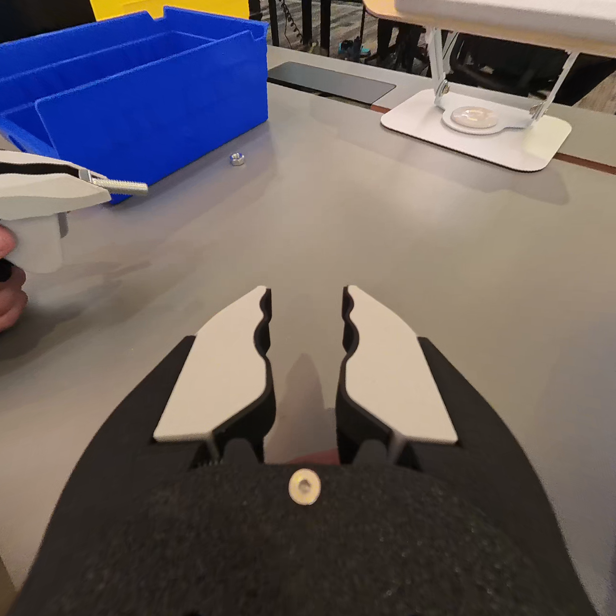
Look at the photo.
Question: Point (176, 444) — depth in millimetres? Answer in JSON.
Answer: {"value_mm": 60}

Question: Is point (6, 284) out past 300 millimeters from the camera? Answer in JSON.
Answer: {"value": false}

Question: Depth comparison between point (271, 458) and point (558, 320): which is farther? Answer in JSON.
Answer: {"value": "point (558, 320)"}

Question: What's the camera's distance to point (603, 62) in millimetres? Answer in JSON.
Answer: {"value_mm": 1167}

